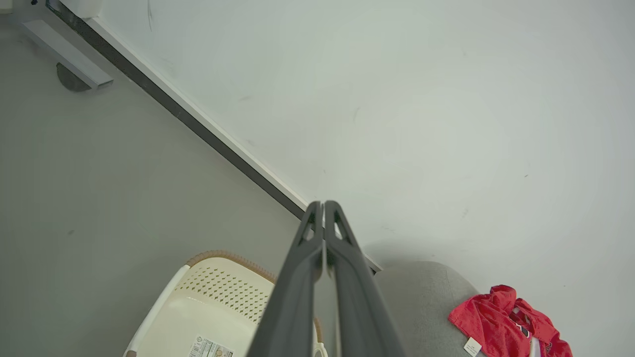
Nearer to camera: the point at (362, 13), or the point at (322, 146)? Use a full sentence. Comparing the point at (362, 13) and the point at (322, 146), the smaller distance from the camera belongs to the point at (362, 13).
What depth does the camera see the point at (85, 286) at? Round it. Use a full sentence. From the viewpoint of this photo, the point at (85, 286) is 36 cm away.
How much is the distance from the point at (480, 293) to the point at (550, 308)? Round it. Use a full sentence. As the crow flies, the point at (480, 293) to the point at (550, 308) is 30 cm.
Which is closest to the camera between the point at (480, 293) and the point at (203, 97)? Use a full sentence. In this photo, of the point at (480, 293) and the point at (203, 97), the one closer to the camera is the point at (203, 97).
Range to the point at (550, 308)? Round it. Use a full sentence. The picture puts the point at (550, 308) at a depth of 90 cm.
